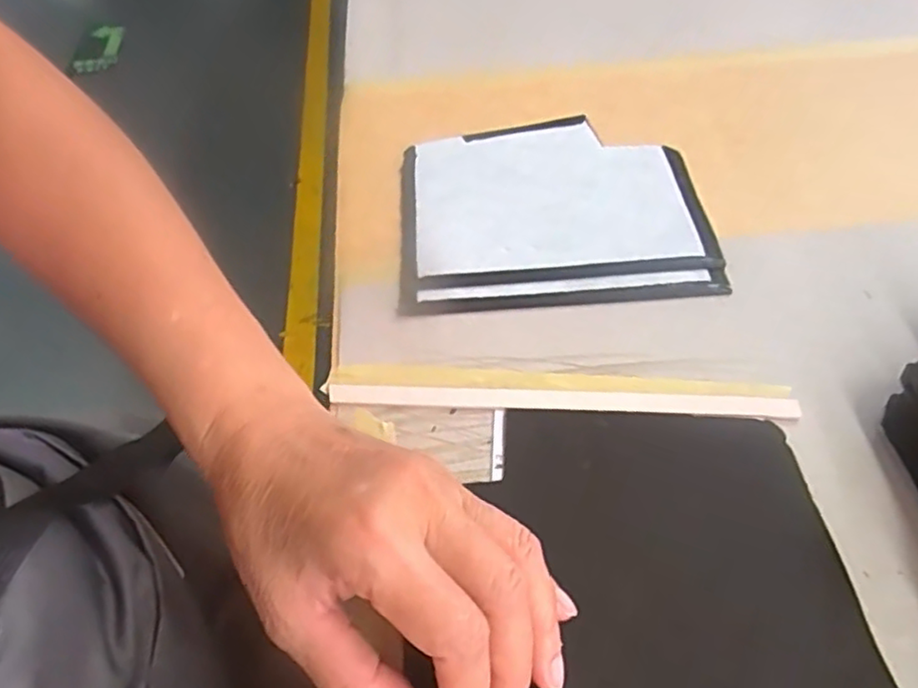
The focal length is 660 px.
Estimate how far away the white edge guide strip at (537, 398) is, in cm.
30.6
